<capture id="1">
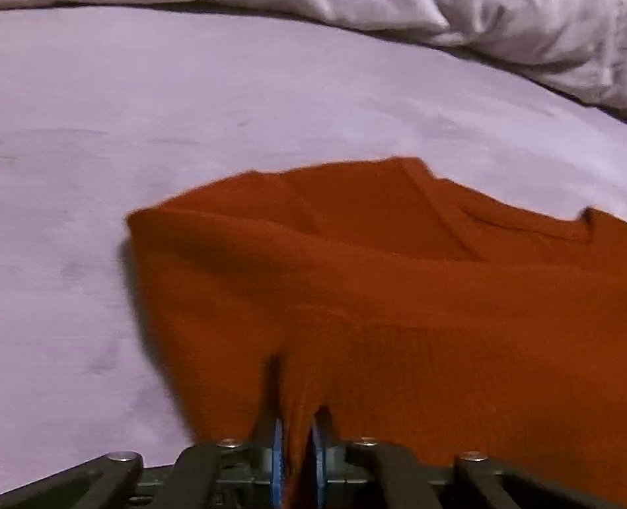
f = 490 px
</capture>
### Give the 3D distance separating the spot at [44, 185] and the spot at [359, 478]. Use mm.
217 mm.

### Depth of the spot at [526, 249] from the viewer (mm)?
294 mm.

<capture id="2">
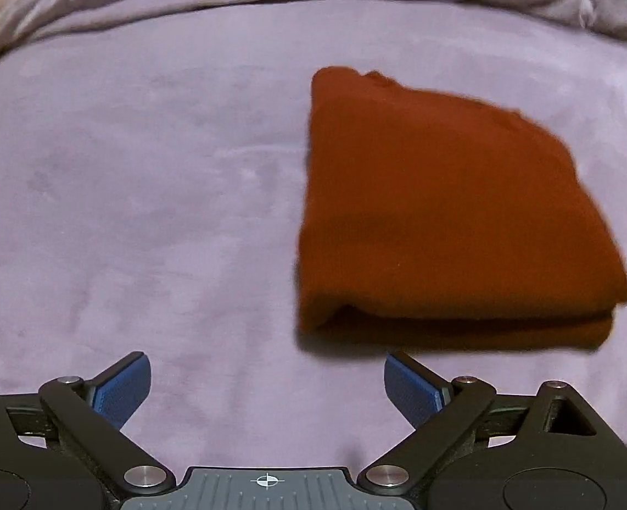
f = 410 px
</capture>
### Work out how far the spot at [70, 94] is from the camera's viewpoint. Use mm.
436 mm.

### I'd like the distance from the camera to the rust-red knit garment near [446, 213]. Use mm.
235 mm.

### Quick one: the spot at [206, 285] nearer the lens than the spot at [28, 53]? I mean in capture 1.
Yes.

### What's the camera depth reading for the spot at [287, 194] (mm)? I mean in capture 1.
250 mm.

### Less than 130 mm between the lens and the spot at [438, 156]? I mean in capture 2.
No.

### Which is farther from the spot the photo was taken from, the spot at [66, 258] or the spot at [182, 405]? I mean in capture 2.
The spot at [66, 258].

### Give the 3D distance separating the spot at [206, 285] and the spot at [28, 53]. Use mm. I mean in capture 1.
279 mm.

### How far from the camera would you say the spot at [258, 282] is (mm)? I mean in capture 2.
266 mm.

